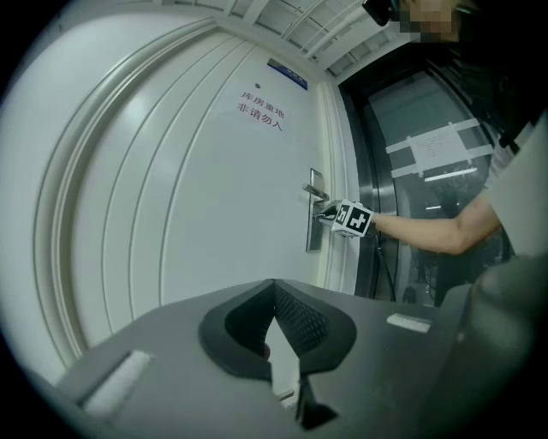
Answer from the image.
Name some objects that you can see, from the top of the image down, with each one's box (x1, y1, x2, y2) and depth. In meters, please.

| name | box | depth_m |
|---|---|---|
| white paper sheet | [211, 81, 296, 143] | 0.409 |
| metal door handle | [302, 183, 330, 201] | 0.412 |
| black and white marker cube | [331, 200, 373, 238] | 0.274 |

